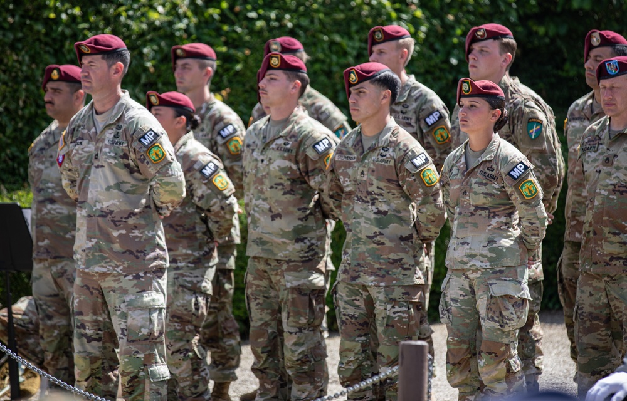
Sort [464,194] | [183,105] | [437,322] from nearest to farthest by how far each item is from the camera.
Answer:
[464,194] < [183,105] < [437,322]

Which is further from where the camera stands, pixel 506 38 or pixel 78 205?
pixel 506 38

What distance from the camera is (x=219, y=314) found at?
13.3 meters

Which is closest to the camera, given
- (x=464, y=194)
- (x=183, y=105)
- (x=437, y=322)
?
(x=464, y=194)

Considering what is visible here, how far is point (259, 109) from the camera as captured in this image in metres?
15.1

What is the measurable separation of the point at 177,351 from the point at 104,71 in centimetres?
235

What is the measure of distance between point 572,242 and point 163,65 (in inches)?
301

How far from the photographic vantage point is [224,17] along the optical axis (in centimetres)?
2025

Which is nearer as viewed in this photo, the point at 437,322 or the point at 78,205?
the point at 78,205

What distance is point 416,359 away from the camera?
22.7 ft

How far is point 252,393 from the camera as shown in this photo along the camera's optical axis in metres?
13.5

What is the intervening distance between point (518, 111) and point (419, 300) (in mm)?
1907

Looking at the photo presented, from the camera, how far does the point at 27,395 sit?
44.0 ft

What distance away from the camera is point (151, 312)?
1030 centimetres

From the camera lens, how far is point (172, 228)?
12094 mm

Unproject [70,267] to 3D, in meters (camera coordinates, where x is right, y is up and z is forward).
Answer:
(-1.91, -0.53, 12.73)

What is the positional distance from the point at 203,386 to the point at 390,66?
349cm

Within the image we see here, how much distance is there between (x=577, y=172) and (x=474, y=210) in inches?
103

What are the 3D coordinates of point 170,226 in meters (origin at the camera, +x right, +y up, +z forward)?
(-1.07, -0.19, 12.10)

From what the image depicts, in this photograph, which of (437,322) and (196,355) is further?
(437,322)

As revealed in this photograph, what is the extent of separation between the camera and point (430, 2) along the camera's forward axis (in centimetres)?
2083

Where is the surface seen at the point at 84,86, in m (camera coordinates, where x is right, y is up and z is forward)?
(-1.51, 0.75, 10.66)

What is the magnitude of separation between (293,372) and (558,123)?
29.6 ft
